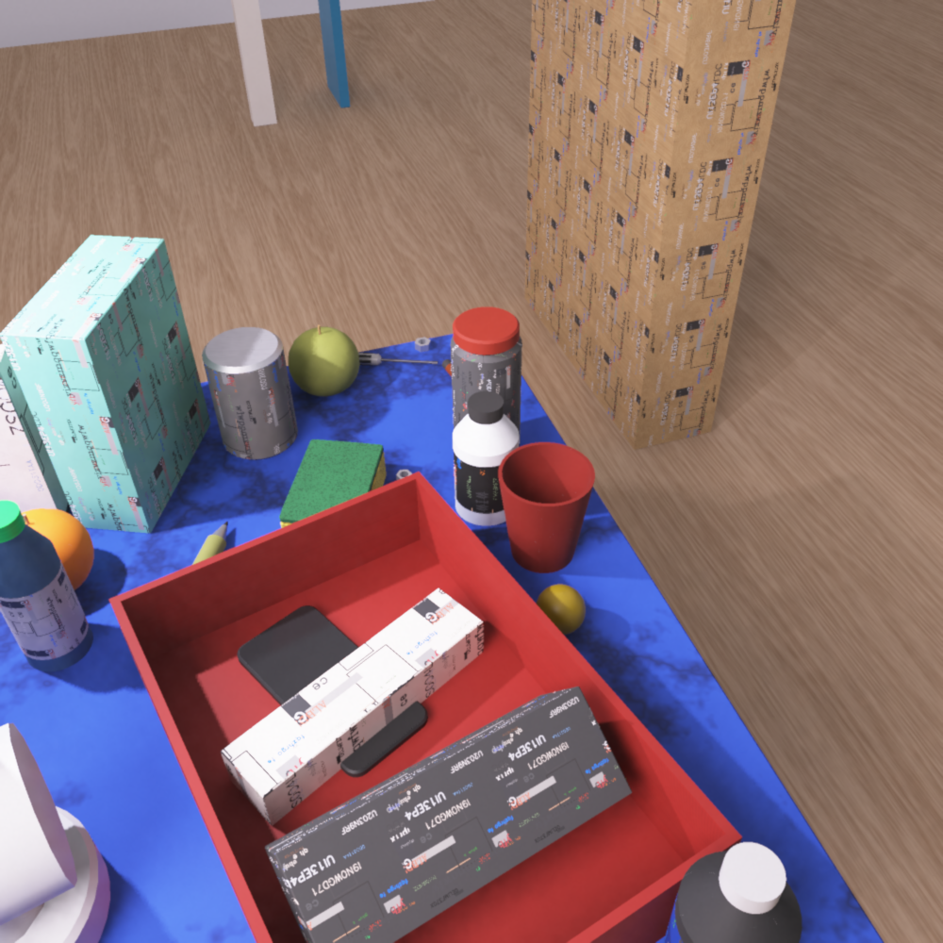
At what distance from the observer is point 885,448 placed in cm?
209.4

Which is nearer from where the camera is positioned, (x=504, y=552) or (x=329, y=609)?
(x=329, y=609)

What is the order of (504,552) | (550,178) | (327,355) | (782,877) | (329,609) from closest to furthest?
(782,877)
(329,609)
(504,552)
(327,355)
(550,178)

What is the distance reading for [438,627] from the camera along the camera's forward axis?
2.313 feet

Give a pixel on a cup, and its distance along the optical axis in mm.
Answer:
[545,482], 808 mm

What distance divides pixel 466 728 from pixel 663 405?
4.782ft

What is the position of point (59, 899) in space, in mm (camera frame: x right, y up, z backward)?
(-246, -256, -562)

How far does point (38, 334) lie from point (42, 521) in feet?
0.496

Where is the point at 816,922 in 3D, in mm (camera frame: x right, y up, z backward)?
(212, -278, -579)

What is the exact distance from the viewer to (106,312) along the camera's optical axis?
2.408 ft

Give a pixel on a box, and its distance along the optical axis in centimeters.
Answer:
(448, 823), 54.4 centimeters

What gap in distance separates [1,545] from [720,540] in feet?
4.884

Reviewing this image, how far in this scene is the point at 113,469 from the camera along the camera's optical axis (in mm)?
793

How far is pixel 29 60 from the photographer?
4166 mm

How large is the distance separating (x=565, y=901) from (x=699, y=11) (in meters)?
1.389

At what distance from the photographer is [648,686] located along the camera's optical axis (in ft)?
2.333

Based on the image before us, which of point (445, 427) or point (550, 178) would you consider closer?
point (445, 427)

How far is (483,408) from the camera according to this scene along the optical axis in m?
0.779

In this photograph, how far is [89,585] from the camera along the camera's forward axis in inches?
31.38
